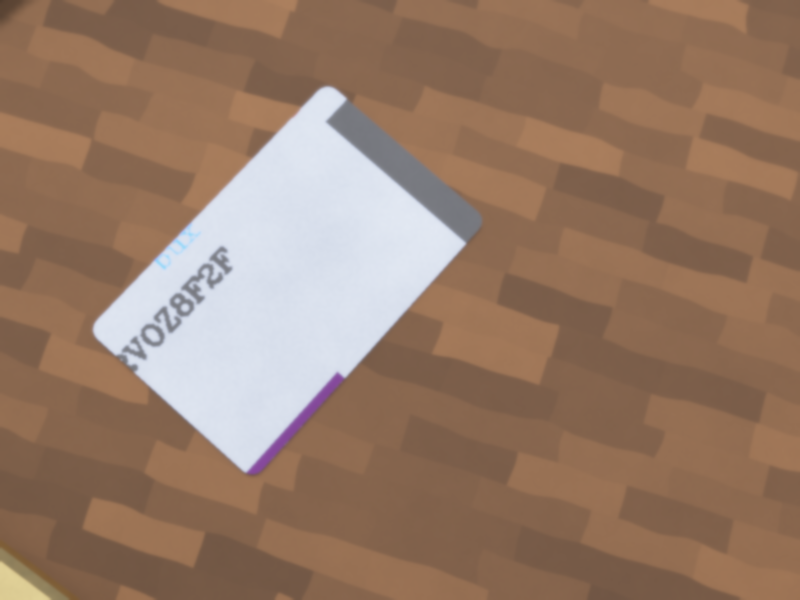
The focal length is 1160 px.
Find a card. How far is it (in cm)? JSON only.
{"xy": [288, 279], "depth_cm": 28.5}
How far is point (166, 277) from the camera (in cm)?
28.4
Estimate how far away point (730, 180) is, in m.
0.297
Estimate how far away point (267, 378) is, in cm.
28.0
